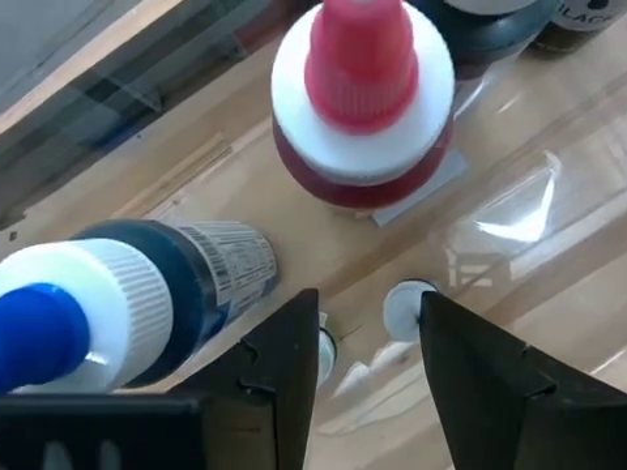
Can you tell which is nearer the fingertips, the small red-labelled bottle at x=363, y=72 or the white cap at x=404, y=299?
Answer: It's the white cap that's closer.
